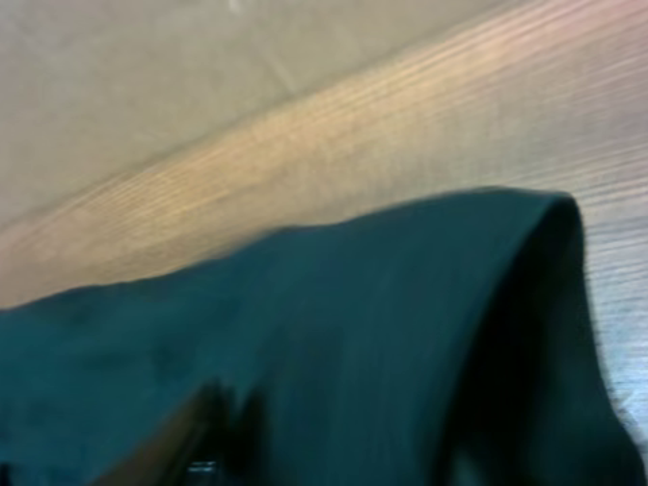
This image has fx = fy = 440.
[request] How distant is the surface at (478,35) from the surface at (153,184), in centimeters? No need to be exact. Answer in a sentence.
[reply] The distance separating the surface at (153,184) and the surface at (478,35) is roughly 29 cm.
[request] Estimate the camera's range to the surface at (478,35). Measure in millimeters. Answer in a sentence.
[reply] In this image, the depth of the surface at (478,35) is roughly 288 mm.
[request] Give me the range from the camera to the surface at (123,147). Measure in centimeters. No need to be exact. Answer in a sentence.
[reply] In this image, the depth of the surface at (123,147) is roughly 40 cm.
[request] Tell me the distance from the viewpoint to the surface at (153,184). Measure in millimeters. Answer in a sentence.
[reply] The surface at (153,184) has a depth from the camera of 396 mm.
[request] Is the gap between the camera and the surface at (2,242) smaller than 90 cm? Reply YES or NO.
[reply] YES
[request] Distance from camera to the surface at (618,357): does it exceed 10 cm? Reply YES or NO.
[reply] YES
